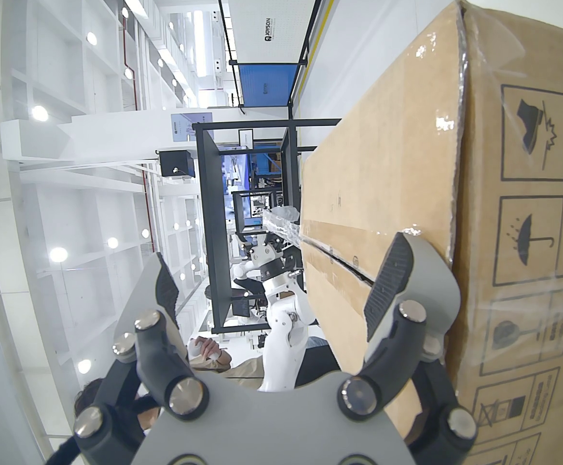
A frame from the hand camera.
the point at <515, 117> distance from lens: 69 millimeters
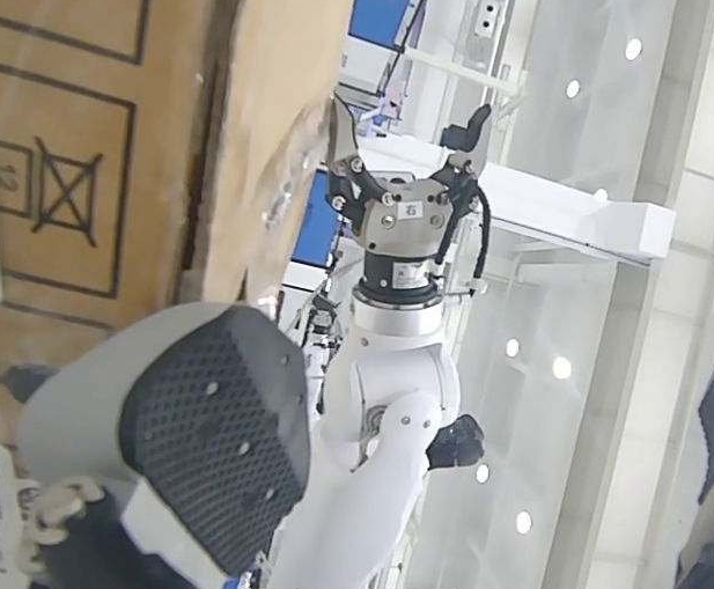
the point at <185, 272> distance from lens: 103 millimeters
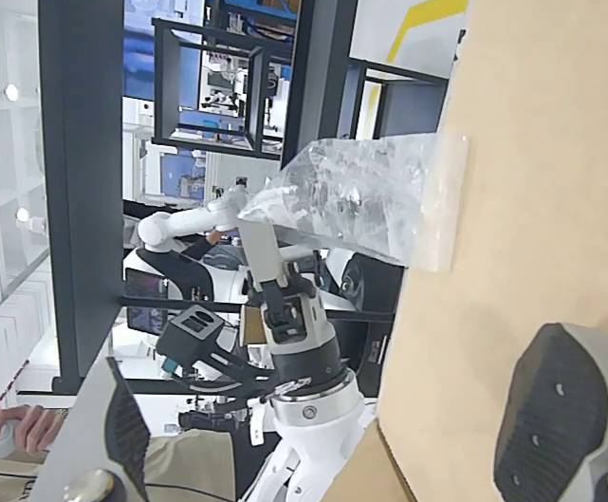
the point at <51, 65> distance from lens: 594 millimeters
